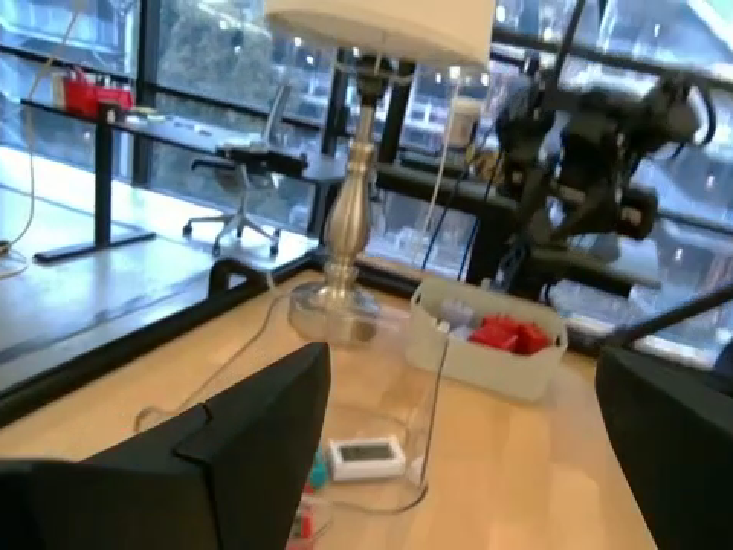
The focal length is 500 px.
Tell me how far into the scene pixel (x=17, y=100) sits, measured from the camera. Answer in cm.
442.2 cm
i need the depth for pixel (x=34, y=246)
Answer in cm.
280.6 cm
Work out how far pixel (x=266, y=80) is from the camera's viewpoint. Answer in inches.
149.5 in
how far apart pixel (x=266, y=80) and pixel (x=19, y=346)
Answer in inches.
101.1 in
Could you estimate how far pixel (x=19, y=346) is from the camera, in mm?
1985 mm
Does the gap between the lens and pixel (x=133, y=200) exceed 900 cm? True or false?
false
